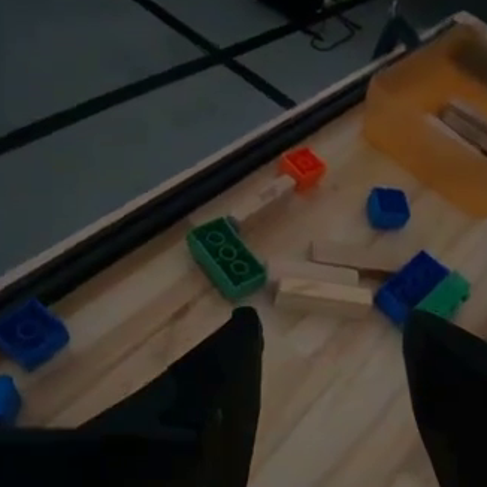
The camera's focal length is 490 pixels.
- the green block near column 226, row 260 how wide
In centimeters, please. Just the number.
= 3.6
- Of the green block near column 226, row 260 and the small blue block near column 30, row 335, which one is farther from the camera?
= green block
